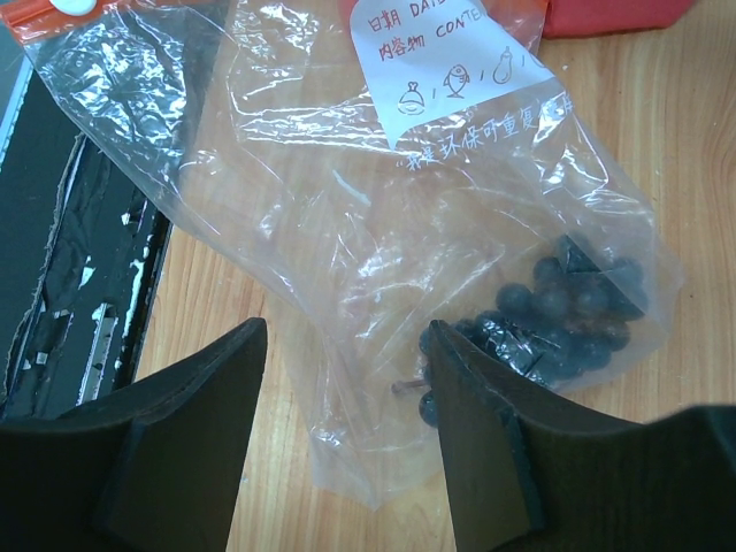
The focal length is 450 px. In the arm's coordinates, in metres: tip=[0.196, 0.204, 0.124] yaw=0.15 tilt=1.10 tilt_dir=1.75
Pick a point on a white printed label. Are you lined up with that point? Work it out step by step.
White printed label: pixel (449, 69)
Going straight down, the gripper lands at: (362, 351)
Error right in the picture ~ 0.038 m
Error up in the picture ~ 0.098 m
Picture right, in the arm's axes = (cos(yaw), sin(yaw)) = (cos(0.15), sin(0.15)) = (0.989, 0.149)
Picture up, in the arm's axes = (-sin(yaw), cos(yaw)) = (-0.149, 0.989)
Move = error right * picture right + error up * picture up = 0.038 * (0.989, 0.149) + 0.098 * (-0.149, 0.989) = (0.023, 0.103) m
Goal = tip + move = (0.196, 0.204) + (0.023, 0.103) = (0.219, 0.307) m
Length of the move = sqrt(0.023**2 + 0.103**2) = 0.106 m
Lined up (within 0.02 m)? 0.106 >= 0.02, so no
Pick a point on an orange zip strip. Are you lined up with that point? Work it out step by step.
Orange zip strip: pixel (35, 17)
Going straight down, the gripper lands at: (362, 351)
Error right in the picture ~ -0.108 m
Error up in the picture ~ 0.106 m
Picture right, in the arm's axes = (cos(yaw), sin(yaw)) = (cos(0.15), sin(0.15)) = (0.989, 0.149)
Picture up, in the arm's axes = (-sin(yaw), cos(yaw)) = (-0.149, 0.989)
Move = error right * picture right + error up * picture up = -0.108 * (0.989, 0.149) + 0.106 * (-0.149, 0.989) = (-0.123, 0.089) m
Goal = tip + move = (0.196, 0.204) + (-0.123, 0.089) = (0.073, 0.293) m
Length of the move = sqrt((-0.123)**2 + 0.089**2) = 0.152 m
Lined up (within 0.02 m)? 0.152 >= 0.02, so no
